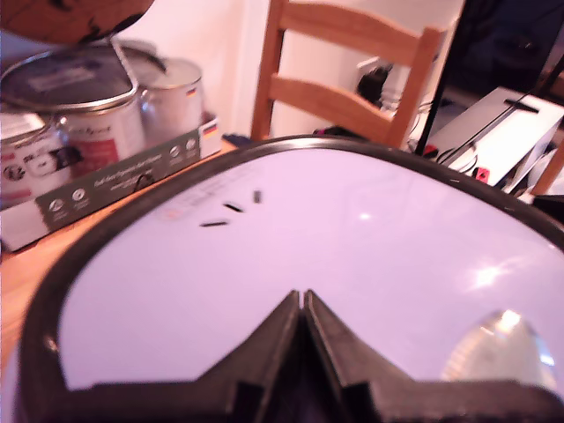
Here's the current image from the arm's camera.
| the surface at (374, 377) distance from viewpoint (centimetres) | 7.9 |
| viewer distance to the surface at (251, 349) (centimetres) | 9.2 |
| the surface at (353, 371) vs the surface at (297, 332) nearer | surface at (353, 371) |
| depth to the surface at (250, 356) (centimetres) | 8.9 |
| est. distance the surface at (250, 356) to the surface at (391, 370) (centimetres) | 3.0 |
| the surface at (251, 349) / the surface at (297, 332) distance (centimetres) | 2.3 |
